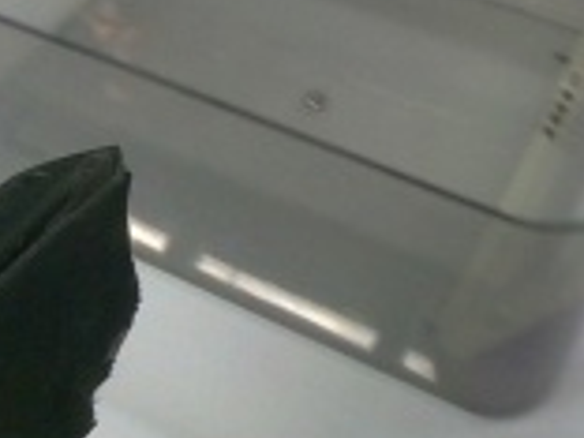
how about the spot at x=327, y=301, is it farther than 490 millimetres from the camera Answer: nope
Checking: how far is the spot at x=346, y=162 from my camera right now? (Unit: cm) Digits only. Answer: 16.1
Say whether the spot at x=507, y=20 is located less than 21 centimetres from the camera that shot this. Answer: nope
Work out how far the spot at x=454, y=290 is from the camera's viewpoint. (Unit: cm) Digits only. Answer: 18.0
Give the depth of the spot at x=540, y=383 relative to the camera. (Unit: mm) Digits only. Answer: 217
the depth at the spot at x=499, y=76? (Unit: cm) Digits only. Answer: 30.0
